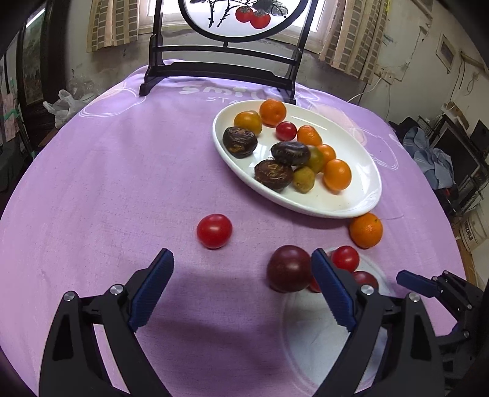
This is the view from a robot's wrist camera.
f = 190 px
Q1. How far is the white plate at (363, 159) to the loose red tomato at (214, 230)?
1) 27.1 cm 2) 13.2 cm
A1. 1)

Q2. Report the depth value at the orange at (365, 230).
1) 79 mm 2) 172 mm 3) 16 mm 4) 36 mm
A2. 2)

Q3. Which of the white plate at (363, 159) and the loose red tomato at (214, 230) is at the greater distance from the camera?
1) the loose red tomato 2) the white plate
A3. 2)

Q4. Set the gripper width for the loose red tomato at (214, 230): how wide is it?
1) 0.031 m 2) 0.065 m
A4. 1)

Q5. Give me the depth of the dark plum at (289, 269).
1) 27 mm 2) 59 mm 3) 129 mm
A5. 3)

